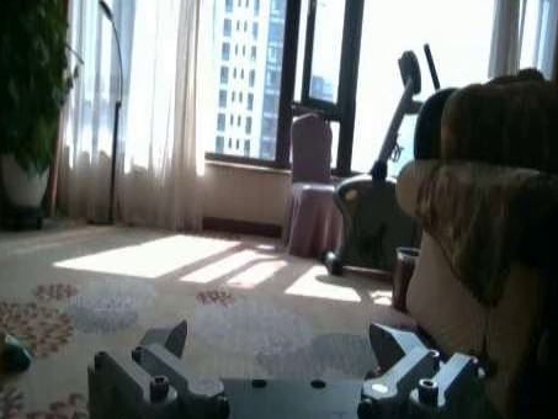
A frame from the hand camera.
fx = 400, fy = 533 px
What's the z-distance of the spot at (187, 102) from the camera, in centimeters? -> Roughly 360.1 cm
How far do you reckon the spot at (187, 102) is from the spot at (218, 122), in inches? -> Roughly 14.9 in
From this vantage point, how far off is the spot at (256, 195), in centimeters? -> Roughly 382.0 cm
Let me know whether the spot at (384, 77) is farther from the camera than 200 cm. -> Yes
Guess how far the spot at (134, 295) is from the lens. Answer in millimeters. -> Roughly 2072 mm
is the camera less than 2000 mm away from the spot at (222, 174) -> No
